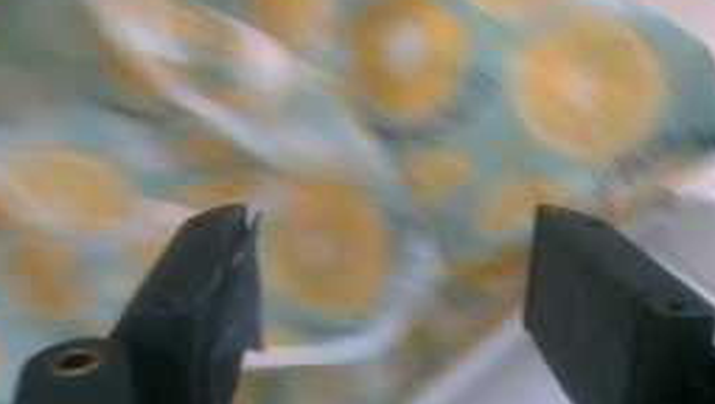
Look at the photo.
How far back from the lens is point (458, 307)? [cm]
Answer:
Its depth is about 22.5 centimeters.
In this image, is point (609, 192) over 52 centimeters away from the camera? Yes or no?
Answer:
No
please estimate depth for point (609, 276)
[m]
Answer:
Estimated at 0.078 meters.
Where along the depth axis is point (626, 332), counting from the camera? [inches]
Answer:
2.9 inches.
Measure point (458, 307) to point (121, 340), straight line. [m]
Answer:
roughly 0.172 meters
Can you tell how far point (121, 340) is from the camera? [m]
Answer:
I'd say 0.066 meters.
